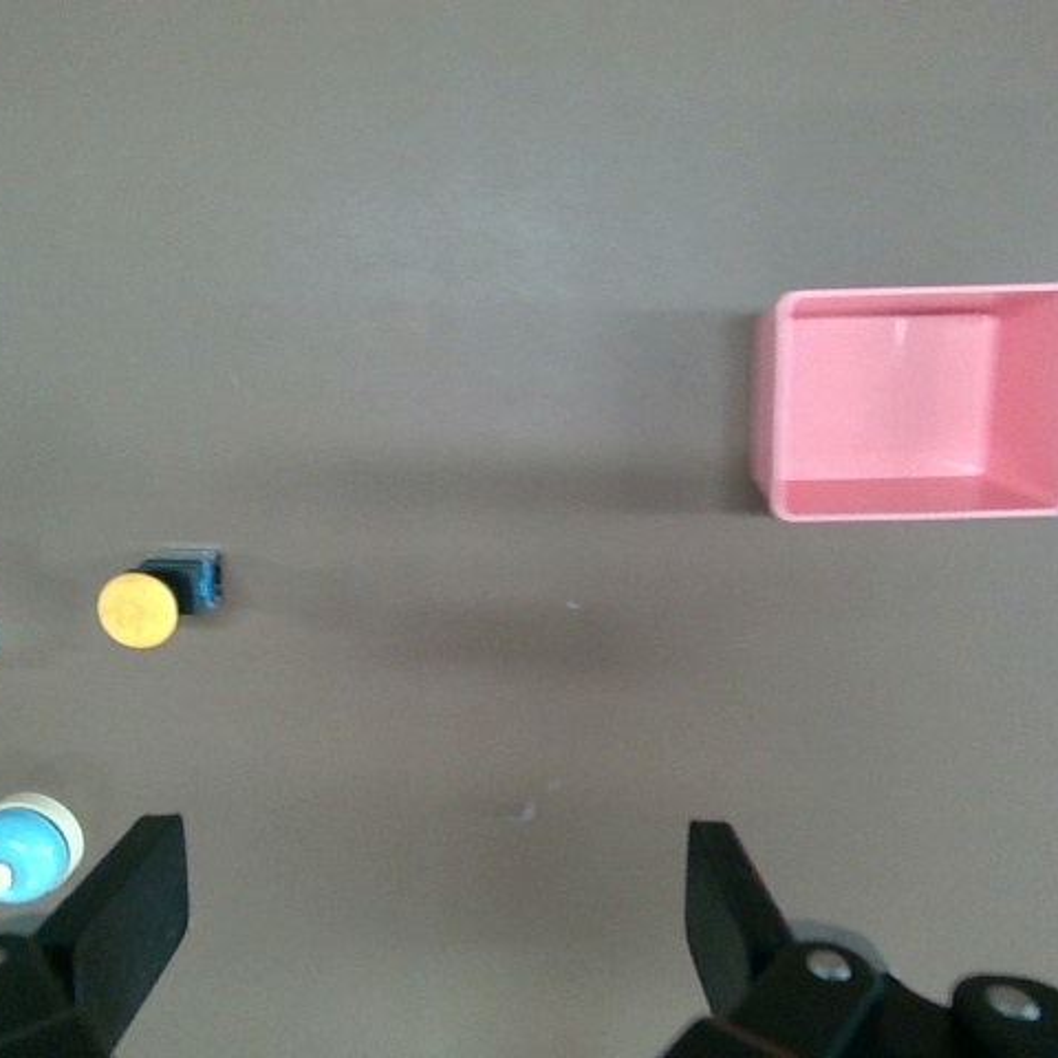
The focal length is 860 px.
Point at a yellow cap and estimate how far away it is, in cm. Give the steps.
Location: (135, 600)
Opposite edges: (98, 609), (177, 609)
Apparent size = 177 − 98 = 79 px
Physical size ≈ 4.1 cm
Depth = focal length × physical size ÷ apparent size = 860 × 4.1 ÷ 79 = 44.6 cm
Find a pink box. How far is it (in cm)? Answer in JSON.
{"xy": [909, 402], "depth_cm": 47.0}
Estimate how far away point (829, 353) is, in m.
0.47
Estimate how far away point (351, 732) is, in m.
0.52
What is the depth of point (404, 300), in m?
0.47
